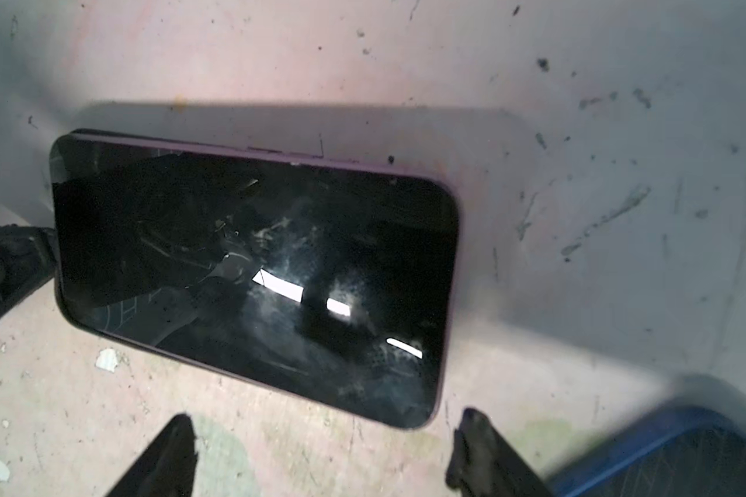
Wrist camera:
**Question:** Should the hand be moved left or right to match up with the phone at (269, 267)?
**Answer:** Left.

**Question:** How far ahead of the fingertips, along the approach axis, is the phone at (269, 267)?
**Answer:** About 4.0 cm.

